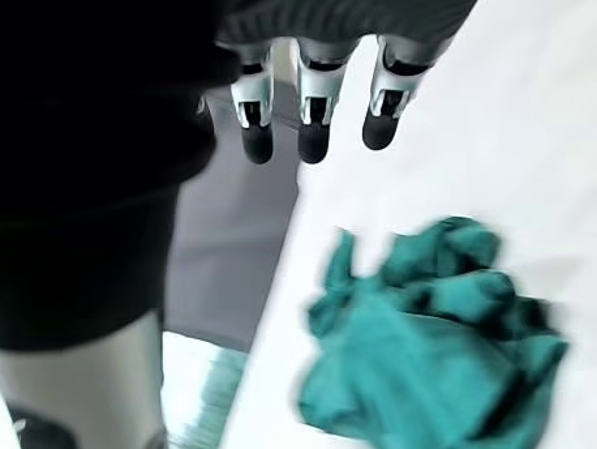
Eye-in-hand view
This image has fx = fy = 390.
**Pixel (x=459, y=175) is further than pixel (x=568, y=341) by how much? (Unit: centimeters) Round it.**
About 12 centimeters.

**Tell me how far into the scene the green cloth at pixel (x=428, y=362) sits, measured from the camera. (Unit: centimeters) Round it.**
About 24 centimeters.

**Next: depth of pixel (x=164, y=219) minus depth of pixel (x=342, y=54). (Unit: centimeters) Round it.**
About -4 centimeters.

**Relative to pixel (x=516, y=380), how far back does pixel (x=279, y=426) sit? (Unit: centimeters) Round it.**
About 30 centimeters.

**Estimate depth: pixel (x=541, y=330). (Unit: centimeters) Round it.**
About 23 centimeters.

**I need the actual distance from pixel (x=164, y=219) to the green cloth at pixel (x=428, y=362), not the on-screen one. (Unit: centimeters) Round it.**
About 22 centimeters.

